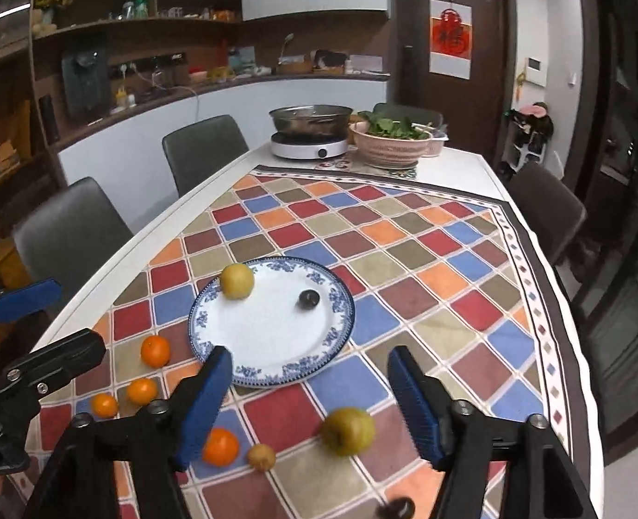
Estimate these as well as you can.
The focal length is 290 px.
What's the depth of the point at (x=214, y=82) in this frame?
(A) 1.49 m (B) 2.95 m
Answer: (A) 1.49 m
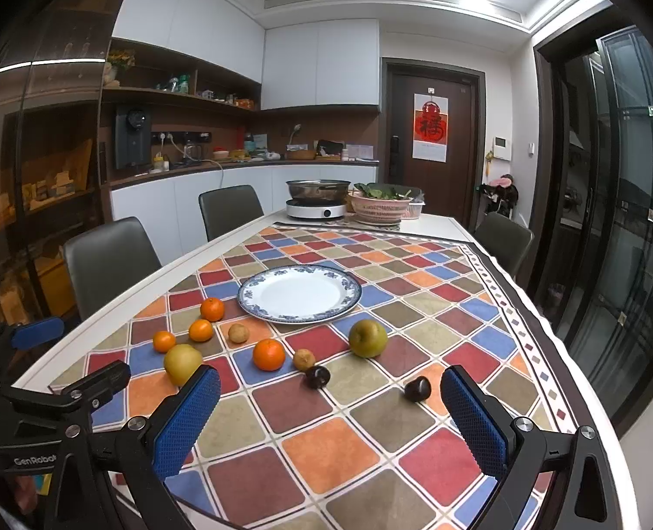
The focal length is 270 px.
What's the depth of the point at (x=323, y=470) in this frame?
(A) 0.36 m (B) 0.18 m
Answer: (B) 0.18 m
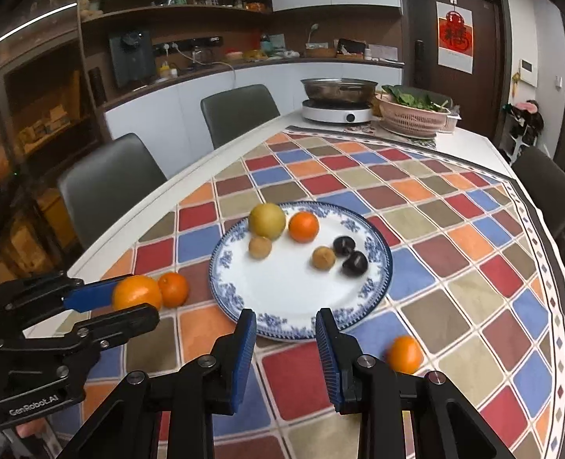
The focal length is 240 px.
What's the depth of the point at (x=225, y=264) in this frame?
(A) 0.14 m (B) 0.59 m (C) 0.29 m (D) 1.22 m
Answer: (C) 0.29 m
